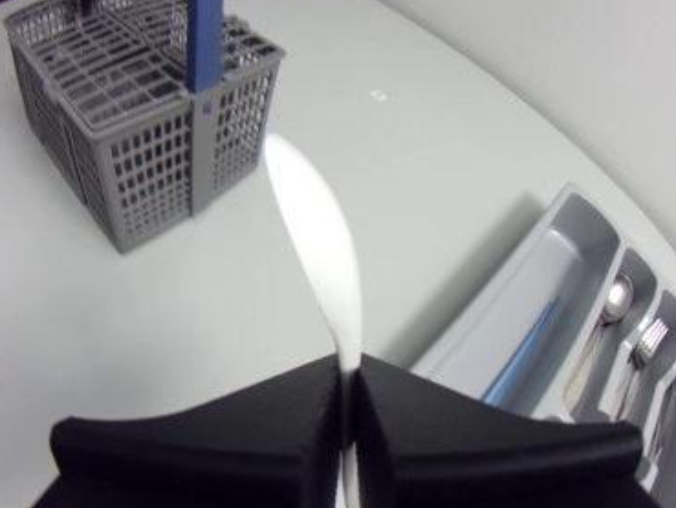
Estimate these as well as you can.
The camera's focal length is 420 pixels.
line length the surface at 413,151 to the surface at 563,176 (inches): 9
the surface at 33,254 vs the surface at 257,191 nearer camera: surface at 33,254
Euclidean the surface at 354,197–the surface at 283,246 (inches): 3
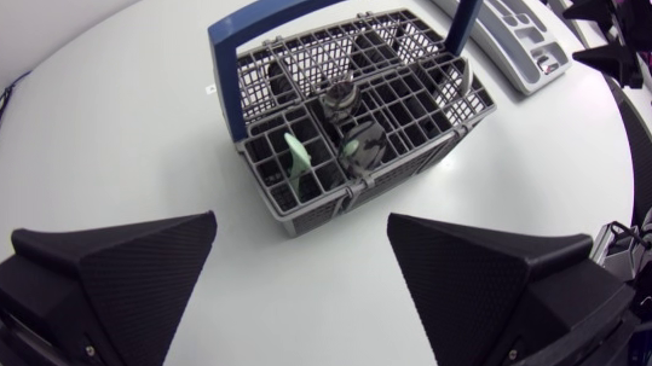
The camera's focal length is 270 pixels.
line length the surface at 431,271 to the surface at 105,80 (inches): 21
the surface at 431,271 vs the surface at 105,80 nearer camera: surface at 431,271
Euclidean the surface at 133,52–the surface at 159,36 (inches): 2
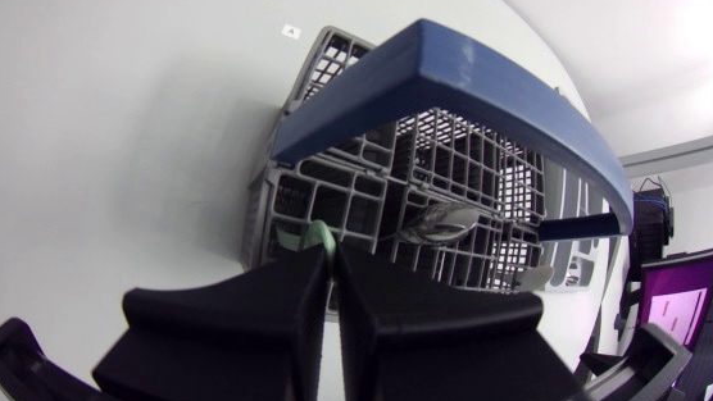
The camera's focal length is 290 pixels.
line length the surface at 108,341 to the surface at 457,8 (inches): 24
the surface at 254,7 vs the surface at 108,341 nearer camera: surface at 108,341
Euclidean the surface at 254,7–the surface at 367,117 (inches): 10
